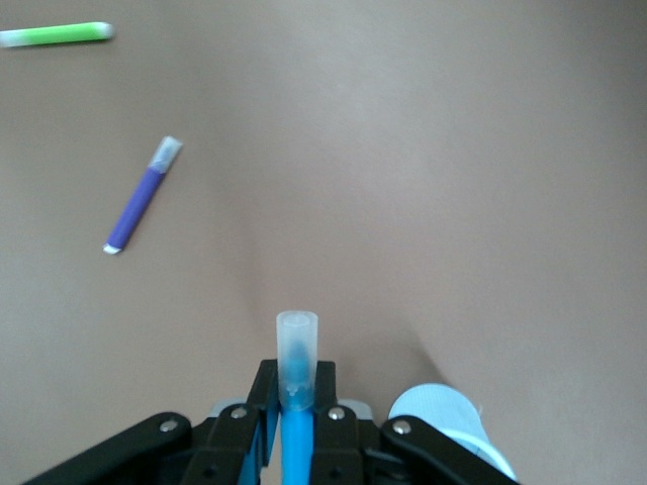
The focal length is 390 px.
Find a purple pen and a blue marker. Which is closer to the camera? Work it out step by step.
Purple pen: pixel (142, 208), depth ≈ 39.3 cm
Blue marker: pixel (296, 405), depth ≈ 14.7 cm
Compare the depths: 14.7 < 39.3
Closer: blue marker
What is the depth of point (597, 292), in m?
0.323
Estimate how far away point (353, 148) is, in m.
0.362
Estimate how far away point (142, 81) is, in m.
0.402
